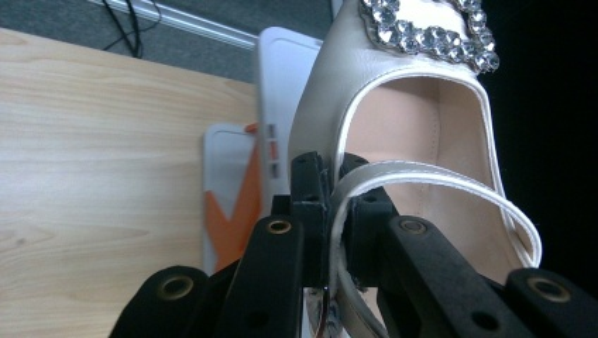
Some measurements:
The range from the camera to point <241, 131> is 0.373 meters.
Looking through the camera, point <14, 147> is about 0.264 meters away.
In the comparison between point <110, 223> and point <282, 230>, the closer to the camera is point <282, 230>.
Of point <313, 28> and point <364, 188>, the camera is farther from point <313, 28>.
